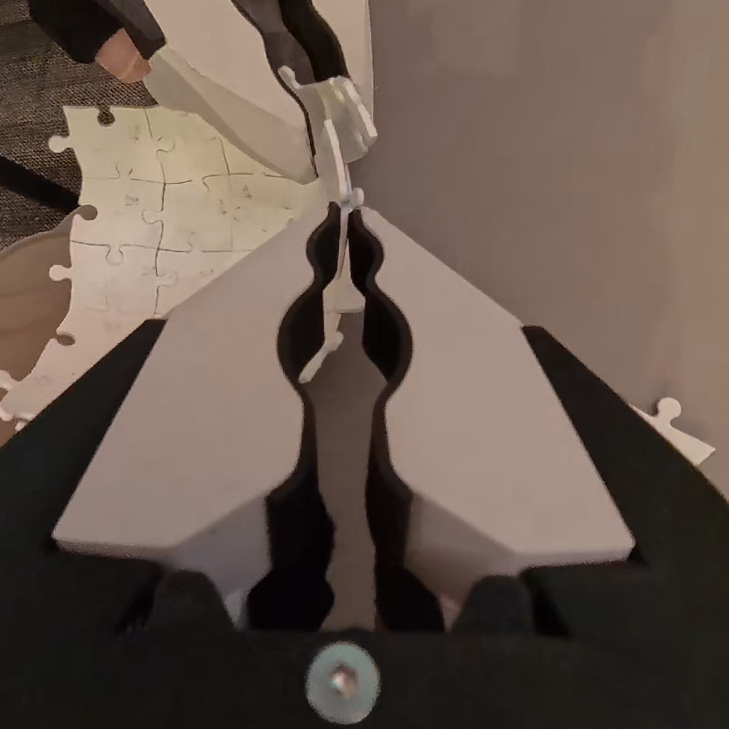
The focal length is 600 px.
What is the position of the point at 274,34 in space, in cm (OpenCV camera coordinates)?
(-3.1, -11.3, 18.8)

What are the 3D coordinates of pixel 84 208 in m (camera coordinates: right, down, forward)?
(-0.099, -0.056, 0.203)

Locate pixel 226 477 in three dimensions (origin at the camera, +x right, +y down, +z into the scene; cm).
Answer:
(-1.6, 1.2, 7.3)

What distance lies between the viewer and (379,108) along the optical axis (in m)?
0.21

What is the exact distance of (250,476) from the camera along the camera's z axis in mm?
74

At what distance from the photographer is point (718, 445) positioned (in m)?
0.17

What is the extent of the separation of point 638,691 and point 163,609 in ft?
0.14

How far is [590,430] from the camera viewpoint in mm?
81

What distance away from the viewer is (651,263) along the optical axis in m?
0.18

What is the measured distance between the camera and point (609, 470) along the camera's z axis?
7.7 cm

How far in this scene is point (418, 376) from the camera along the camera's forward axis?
87mm

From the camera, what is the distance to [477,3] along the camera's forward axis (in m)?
0.20

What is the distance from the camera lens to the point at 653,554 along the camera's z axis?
0.227 feet
